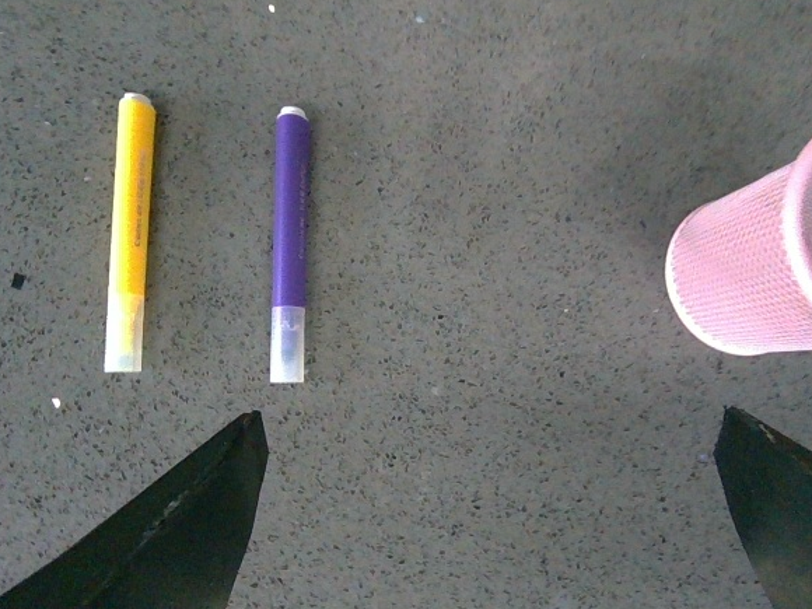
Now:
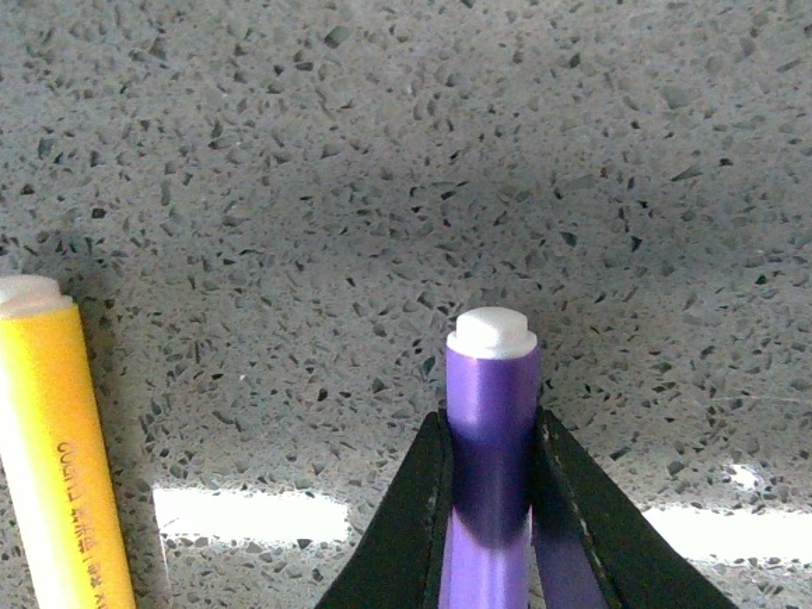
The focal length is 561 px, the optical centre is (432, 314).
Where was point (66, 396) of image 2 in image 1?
[146, 136]
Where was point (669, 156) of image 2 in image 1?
[375, 80]
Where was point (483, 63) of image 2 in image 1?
[314, 48]
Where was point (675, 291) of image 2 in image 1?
[378, 123]
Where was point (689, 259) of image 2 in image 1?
[382, 113]
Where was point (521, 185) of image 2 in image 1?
[325, 86]
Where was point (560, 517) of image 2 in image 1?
on the gripper
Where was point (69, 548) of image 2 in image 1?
[132, 194]
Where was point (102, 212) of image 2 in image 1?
[171, 84]
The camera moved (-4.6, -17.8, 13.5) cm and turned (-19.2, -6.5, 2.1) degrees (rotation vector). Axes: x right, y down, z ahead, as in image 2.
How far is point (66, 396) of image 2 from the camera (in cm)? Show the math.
Same point in image 1: (146, 136)
Lens distortion: small
With the camera's turn undone = (146, 136) rotated by (19.2, 6.5, -2.1) degrees = (169, -75)
Shift in y = -75 - 396 = -471 px
Pixels from centre = -75 - 314 = -389 px
Depth = (focal length * move down - pixels from centre * move ahead) / shift = (561 * (-17.8) - (-389) * 13.5) / (-471) = (-9985.8 - (-5251.5)) / (-471) = -4734.3 / (-471) = 10.1 cm
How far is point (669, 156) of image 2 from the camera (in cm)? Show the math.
Same point in image 1: (375, 80)
Lens distortion: small
With the camera's turn undone = (375, 80) rotated by (19.2, 6.5, -2.1) degrees = (419, -184)
Shift in y = -184 - 156 = -340 px
Pixels from centre = -184 - 314 = -498 px
Depth = (focal length * move down - pixels from centre * move ahead) / shift = (561 * (-17.8) - (-498) * 13.5) / (-340) = (-9985.8 - (-6723)) / (-340) = -3262.8 / (-340) = 9.6 cm
